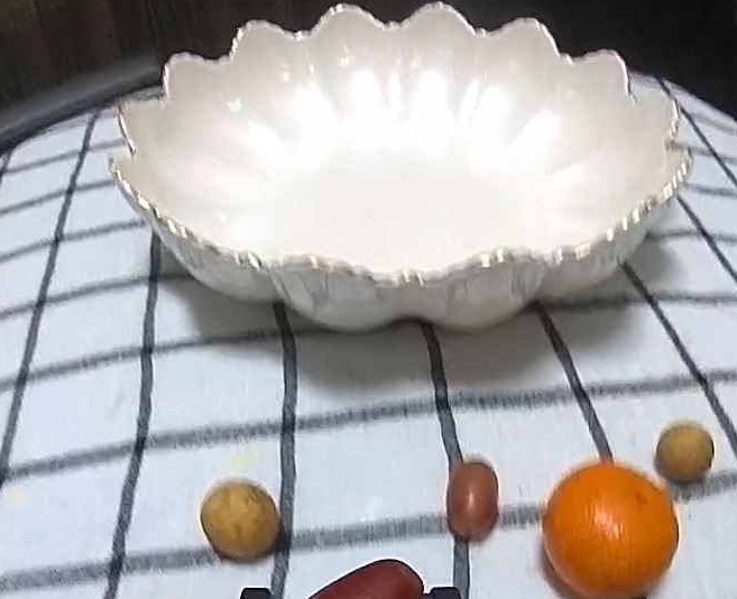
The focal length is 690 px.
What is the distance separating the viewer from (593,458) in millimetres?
252

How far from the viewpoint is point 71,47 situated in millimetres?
671

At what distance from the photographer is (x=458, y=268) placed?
0.235 m

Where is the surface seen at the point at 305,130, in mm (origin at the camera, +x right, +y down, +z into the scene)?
(-38, -107, 426)

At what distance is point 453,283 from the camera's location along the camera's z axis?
0.793 feet

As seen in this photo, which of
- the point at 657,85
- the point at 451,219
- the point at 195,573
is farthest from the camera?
the point at 657,85

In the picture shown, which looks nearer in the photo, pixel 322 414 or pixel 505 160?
pixel 322 414

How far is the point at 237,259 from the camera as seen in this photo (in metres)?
0.251

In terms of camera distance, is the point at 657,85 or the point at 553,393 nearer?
the point at 553,393

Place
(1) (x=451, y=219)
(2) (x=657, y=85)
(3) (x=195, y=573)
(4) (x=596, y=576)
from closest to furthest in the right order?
(4) (x=596, y=576), (3) (x=195, y=573), (1) (x=451, y=219), (2) (x=657, y=85)

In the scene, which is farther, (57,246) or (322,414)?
(57,246)

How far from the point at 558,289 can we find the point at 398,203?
120mm

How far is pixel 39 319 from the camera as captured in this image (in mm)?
318

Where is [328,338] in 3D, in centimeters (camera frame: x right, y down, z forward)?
(-1.8, 1.7, 30.3)

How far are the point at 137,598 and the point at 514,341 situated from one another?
0.190 m

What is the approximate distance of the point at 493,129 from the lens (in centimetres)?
42.4

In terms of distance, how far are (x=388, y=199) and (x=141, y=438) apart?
0.187 meters

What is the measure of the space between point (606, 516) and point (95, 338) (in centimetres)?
23.6

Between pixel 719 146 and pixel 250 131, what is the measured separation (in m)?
0.315

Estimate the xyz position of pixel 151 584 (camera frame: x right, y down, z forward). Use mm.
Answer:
(-75, 96, 214)

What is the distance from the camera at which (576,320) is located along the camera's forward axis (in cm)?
31.1

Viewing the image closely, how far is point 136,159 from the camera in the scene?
1.054 feet

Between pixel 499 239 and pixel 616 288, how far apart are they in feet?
0.209
